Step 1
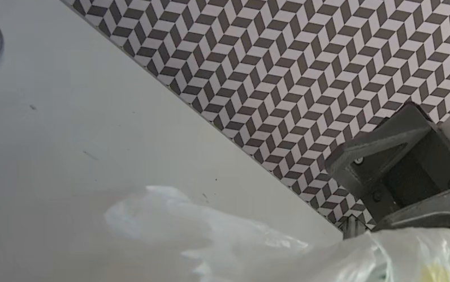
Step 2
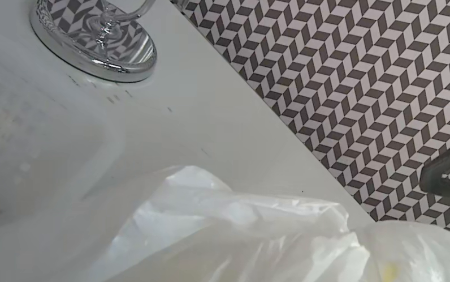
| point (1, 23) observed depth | 53.6 cm |
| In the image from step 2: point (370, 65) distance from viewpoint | 64.8 cm |
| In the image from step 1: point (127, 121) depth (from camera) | 57.5 cm |
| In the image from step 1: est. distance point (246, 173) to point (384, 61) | 29.8 cm |
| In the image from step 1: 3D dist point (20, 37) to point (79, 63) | 6.9 cm |
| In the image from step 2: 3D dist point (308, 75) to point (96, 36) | 36.1 cm |
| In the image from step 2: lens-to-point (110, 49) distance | 56.8 cm |
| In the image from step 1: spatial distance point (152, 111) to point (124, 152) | 10.2 cm |
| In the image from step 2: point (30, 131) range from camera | 35.6 cm |
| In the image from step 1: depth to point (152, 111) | 61.4 cm |
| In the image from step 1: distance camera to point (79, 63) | 59.8 cm |
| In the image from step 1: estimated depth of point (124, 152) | 53.0 cm |
